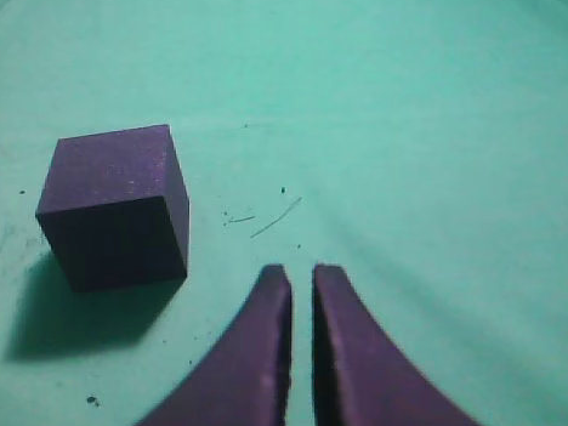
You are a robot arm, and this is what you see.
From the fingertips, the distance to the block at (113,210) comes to 6 in.
